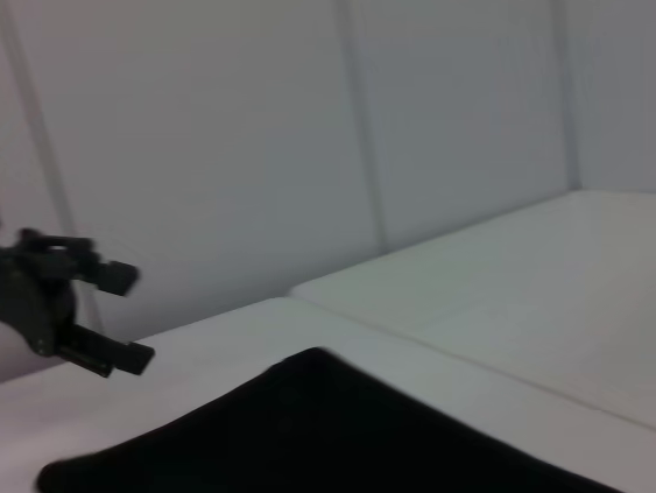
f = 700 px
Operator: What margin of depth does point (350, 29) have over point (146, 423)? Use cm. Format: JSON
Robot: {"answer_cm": 32.8}
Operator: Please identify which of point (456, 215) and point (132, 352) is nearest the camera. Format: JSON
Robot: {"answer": "point (132, 352)"}
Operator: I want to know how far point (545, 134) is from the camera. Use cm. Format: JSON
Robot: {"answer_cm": 112.4}
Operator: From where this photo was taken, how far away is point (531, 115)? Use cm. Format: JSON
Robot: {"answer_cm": 110.3}
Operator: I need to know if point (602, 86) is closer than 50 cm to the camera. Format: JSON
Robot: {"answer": false}
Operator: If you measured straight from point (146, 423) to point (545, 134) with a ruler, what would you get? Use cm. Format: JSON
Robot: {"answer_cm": 80.3}
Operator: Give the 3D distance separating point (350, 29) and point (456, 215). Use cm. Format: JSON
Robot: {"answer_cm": 31.8}
